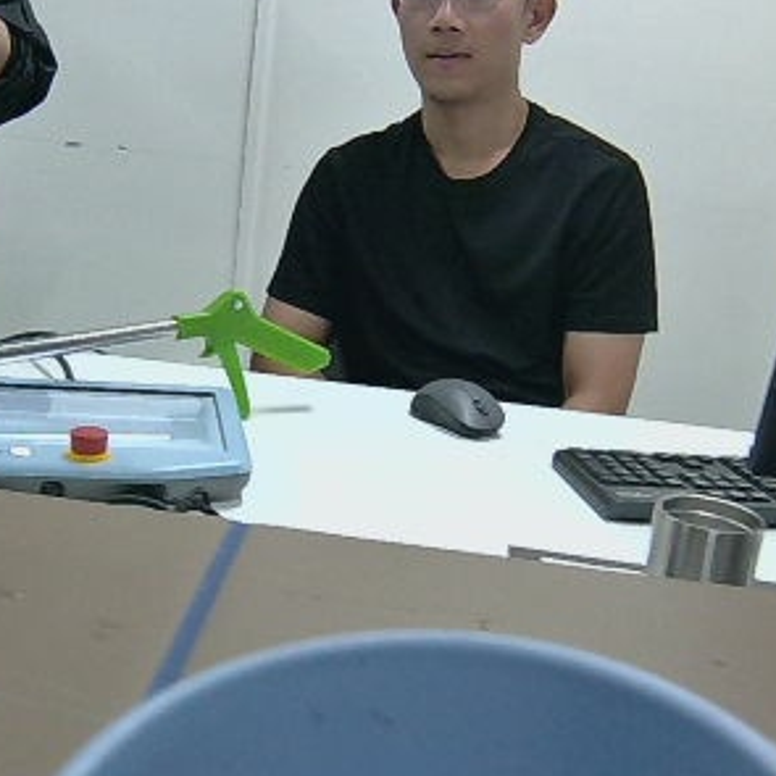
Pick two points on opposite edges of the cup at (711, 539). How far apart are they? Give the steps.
Physical size ≈ 5.3 cm
Opposite edges: (654, 532), (759, 545)
Size in pixels = √((759 - 654)² + (545 - 532)²) = 106 px
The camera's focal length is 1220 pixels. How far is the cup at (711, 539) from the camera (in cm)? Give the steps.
Distance from the camera = focal length × physical size / size in pixels = 1220 × 5.3 / 106 = 61.0 cm
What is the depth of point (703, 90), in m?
2.356
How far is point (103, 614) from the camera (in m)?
0.510
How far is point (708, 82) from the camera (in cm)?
235.0
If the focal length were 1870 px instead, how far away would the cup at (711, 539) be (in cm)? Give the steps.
Distance from the camera = focal length × physical size / size in pixels = 1870 × 5.3 / 106 = 93.5 cm
